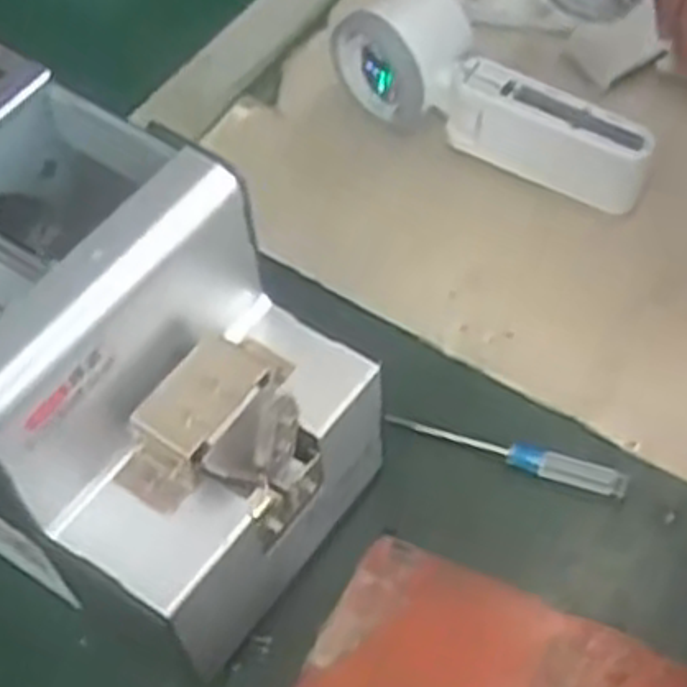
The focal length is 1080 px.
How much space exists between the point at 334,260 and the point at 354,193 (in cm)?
4.7

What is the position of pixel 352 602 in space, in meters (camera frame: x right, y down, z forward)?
(0.003, 0.096, 0.395)

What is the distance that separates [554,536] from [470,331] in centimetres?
10.9

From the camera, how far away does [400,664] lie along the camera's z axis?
14.89 inches

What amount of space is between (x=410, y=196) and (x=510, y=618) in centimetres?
25.4

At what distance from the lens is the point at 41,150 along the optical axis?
0.428 m

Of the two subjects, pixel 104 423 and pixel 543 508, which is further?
pixel 543 508

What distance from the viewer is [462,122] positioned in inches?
22.19

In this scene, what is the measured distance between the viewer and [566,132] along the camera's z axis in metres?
0.534

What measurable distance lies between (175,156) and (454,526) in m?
0.194

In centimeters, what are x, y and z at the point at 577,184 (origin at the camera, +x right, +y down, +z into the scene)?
(11.7, -7.9, 54.7)

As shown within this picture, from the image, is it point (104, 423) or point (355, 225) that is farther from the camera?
point (355, 225)

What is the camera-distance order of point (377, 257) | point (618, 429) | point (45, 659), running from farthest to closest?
point (377, 257)
point (618, 429)
point (45, 659)

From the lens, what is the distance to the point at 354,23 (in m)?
0.573

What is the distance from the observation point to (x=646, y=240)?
20.58 inches

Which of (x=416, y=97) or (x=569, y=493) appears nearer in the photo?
(x=569, y=493)

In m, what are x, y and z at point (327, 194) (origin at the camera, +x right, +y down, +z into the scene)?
(-0.007, -0.074, 0.566)

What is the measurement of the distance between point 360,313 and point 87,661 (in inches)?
7.96

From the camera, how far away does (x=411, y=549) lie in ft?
1.325

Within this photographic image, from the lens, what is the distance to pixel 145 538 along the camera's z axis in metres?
0.373

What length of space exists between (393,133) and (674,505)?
0.832ft

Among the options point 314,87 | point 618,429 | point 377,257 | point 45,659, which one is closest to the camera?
point 45,659

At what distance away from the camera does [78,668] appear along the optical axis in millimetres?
426
